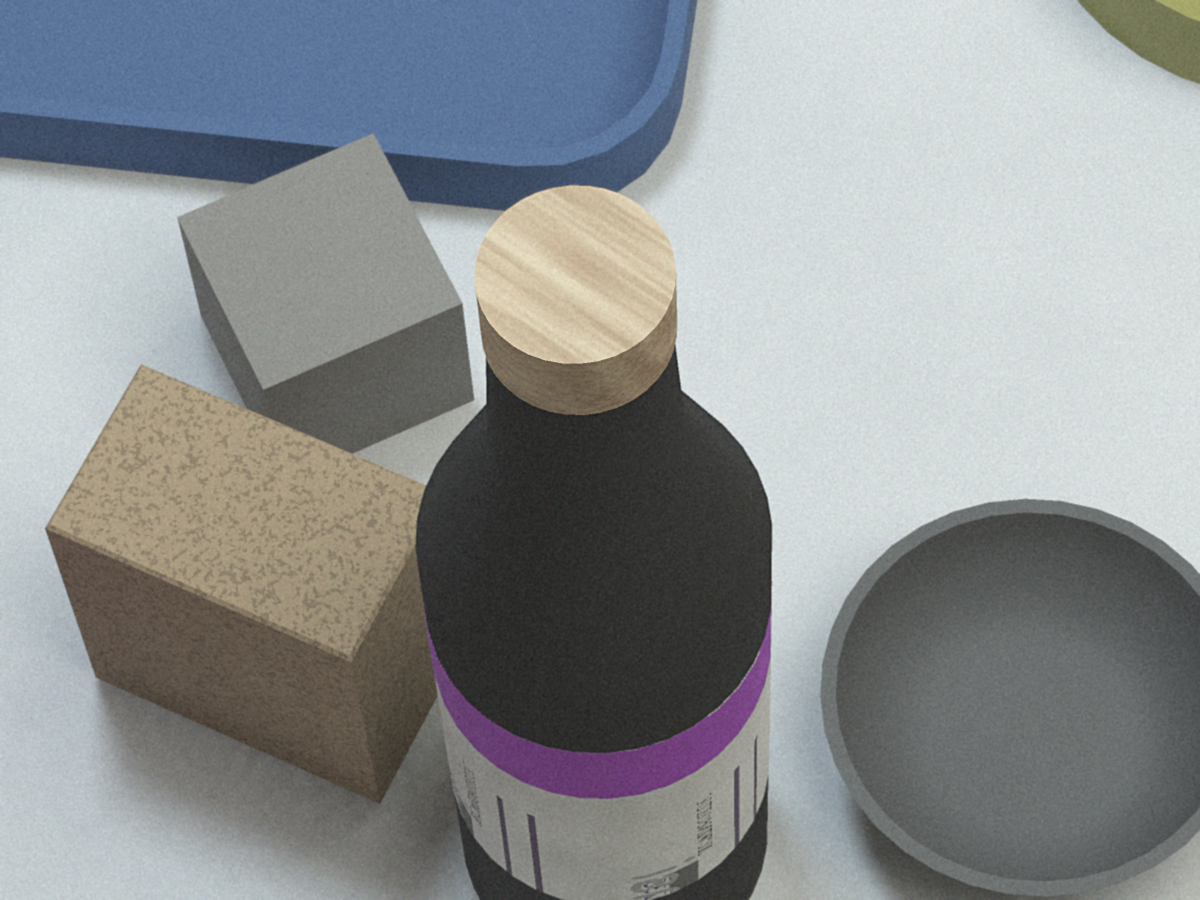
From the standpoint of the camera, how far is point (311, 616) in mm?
798

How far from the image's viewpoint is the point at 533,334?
643 millimetres

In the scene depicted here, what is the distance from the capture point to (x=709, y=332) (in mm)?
903

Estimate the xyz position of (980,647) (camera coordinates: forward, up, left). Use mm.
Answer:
(866, -39, -75)

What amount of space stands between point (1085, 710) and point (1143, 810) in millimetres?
25

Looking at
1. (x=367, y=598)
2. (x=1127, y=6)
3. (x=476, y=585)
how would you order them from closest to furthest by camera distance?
(x=476, y=585)
(x=367, y=598)
(x=1127, y=6)

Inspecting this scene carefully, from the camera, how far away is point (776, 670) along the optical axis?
2.852 ft

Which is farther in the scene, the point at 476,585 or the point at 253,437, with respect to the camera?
the point at 253,437

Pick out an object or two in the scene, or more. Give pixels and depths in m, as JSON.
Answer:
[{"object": "block", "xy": [330, 300], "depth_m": 0.860}, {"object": "box", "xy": [250, 581], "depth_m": 0.801}]

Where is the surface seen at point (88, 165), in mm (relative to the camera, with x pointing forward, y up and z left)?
(924, 60, 108)

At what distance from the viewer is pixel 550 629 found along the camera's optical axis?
0.707m

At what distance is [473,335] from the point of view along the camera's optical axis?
2.966ft

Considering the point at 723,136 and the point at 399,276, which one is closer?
the point at 399,276

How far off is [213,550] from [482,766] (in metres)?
0.073

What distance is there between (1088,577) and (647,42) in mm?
157

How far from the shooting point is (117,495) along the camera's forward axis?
809 millimetres

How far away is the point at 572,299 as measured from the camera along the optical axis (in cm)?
64.6

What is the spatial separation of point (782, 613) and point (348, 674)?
0.365 ft
